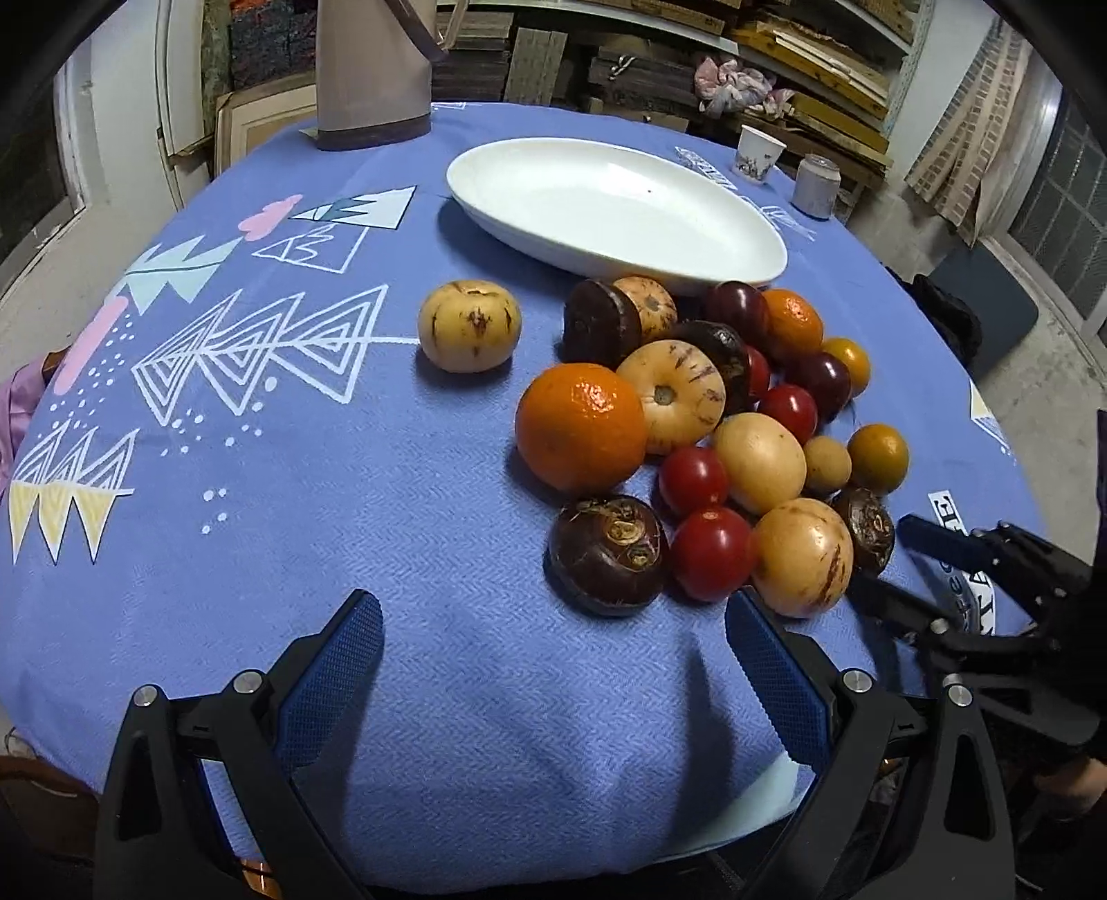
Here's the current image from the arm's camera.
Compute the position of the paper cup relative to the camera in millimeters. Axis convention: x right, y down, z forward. (295, -464, 434)
